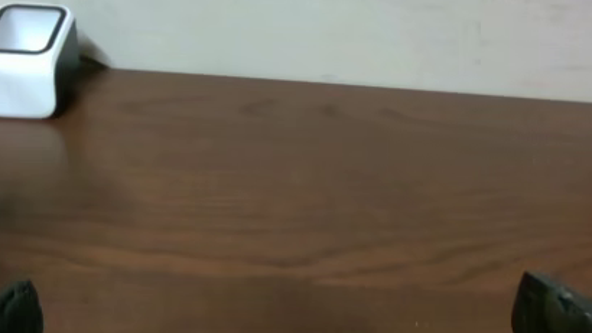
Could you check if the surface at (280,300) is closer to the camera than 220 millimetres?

No.

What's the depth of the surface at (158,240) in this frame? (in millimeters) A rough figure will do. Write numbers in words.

Three hundred thirty-nine millimetres.

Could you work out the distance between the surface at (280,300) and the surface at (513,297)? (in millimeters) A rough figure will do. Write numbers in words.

One hundred sixty millimetres.

